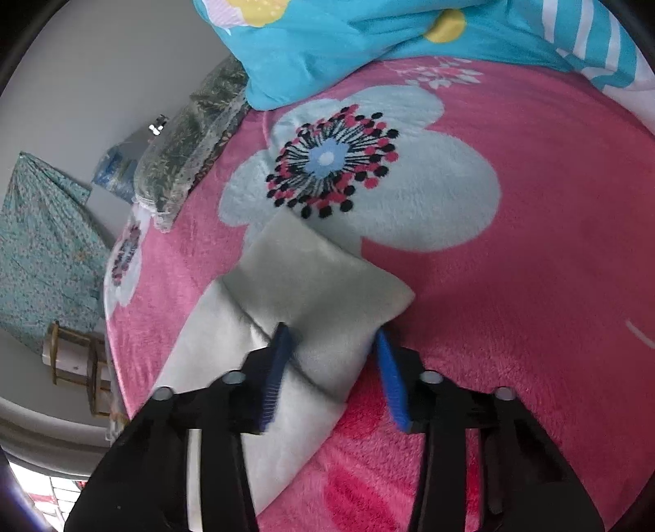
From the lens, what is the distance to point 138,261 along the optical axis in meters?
0.299

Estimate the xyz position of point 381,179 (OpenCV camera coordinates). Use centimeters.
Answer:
(2.9, -5.6, 14.7)

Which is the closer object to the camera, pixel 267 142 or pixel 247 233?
pixel 247 233

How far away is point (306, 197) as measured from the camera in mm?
174

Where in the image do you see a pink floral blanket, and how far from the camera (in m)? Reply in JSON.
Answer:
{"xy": [511, 266], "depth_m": 0.093}

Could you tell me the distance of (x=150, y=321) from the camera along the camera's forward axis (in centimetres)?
22.1

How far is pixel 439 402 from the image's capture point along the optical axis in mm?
63

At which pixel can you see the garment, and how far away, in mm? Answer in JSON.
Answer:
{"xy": [323, 286], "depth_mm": 130}

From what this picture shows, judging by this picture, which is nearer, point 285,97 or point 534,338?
point 534,338

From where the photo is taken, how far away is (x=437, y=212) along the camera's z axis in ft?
0.395

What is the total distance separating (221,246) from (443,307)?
180 millimetres

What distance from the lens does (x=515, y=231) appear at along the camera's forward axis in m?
0.096

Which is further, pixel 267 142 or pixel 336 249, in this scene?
pixel 267 142

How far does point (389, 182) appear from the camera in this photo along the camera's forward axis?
0.469ft

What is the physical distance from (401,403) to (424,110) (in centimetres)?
19.0

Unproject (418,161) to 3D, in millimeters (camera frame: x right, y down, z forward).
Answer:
(52, -66, 138)

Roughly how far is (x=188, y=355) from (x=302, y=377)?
10.3 cm

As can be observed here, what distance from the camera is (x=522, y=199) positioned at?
99mm
